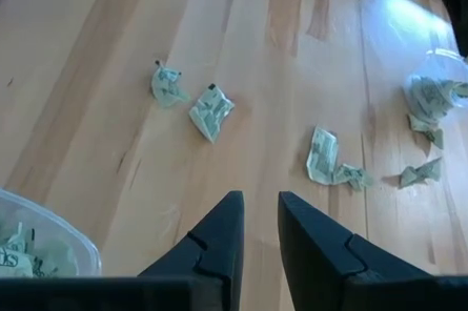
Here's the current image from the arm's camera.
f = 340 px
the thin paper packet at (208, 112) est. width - 3 cm
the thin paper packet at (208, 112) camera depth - 30 cm
